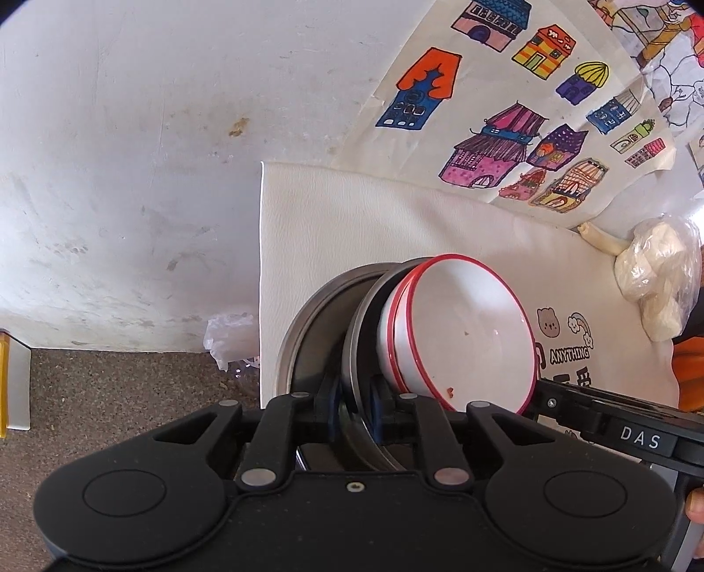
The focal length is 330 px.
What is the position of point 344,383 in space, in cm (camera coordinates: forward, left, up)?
(13.2, 0.5, -3.2)

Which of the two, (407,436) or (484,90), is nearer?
(407,436)

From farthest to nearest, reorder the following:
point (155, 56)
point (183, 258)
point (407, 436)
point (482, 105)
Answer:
point (183, 258), point (482, 105), point (155, 56), point (407, 436)

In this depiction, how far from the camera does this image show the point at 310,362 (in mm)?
160

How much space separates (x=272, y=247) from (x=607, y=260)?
509 mm

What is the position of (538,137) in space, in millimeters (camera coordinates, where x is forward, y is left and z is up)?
(244, -170, 155)

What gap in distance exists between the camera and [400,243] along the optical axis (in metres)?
0.26

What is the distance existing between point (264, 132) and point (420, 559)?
0.26m

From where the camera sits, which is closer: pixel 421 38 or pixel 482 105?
pixel 421 38

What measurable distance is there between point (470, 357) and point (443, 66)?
0.19 metres

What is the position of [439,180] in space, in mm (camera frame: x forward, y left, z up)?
(295, -81, 119)

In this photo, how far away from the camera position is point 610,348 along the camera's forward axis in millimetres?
343

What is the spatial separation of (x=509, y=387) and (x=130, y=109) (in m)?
0.30

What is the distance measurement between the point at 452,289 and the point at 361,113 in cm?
14.9

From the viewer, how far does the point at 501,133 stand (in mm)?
240

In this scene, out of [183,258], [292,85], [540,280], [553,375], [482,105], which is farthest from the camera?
[183,258]

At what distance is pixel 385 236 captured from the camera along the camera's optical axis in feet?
0.83

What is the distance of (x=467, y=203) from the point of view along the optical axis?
1.023ft

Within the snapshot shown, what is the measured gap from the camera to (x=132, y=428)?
615 millimetres

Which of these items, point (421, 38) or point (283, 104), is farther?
point (283, 104)

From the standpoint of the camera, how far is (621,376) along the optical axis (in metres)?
0.33

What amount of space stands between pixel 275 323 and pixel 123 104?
0.19m

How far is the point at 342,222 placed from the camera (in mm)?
242
